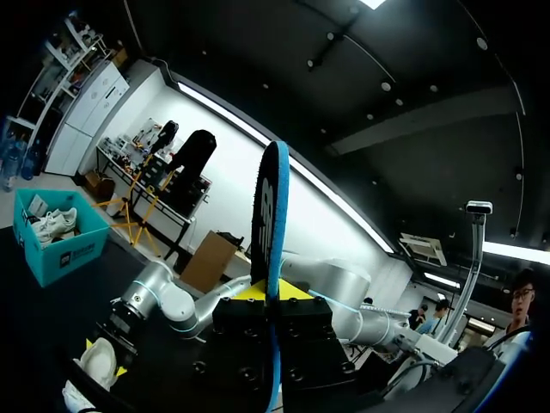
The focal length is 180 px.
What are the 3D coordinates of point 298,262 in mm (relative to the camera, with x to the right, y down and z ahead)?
(67, 139, 467)

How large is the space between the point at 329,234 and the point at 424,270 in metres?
3.36

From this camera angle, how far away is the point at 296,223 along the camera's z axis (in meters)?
3.49

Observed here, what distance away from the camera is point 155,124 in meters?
2.66

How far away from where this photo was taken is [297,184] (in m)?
3.50

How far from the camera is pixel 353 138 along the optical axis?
2.27 meters

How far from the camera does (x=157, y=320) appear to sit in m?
0.48

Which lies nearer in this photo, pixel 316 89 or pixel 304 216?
pixel 316 89

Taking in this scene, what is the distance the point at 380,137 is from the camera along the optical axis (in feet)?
6.11

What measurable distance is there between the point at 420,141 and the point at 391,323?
2490mm

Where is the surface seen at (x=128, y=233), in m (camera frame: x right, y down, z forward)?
(-2.213, 0.348, 2.108)

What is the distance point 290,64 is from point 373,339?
290.2 cm

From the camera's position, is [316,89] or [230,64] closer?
[316,89]

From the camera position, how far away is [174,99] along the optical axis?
276.2cm

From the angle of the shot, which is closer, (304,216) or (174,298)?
(174,298)

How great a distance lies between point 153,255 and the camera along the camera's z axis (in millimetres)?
2183

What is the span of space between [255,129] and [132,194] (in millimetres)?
2514
